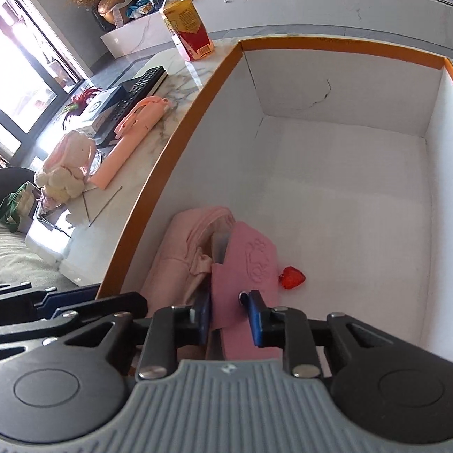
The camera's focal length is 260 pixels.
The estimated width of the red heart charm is 20 mm.
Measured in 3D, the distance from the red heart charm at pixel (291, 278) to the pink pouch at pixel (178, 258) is 99 mm.
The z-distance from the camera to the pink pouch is 157 mm.
